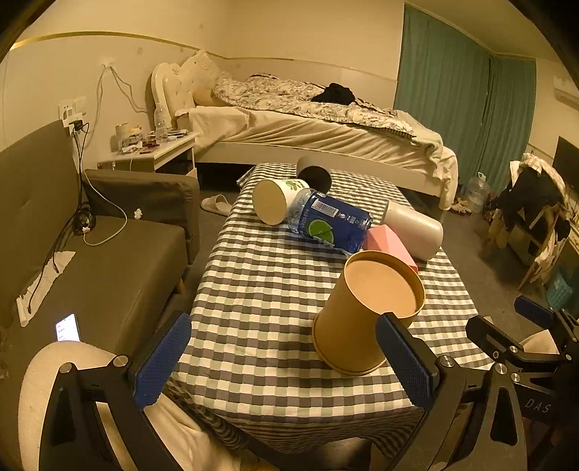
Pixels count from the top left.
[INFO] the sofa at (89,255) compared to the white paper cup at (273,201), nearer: the white paper cup
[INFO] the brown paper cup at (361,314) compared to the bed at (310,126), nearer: the brown paper cup
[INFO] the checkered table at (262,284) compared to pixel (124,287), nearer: the checkered table at (262,284)
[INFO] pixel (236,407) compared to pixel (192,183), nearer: pixel (236,407)
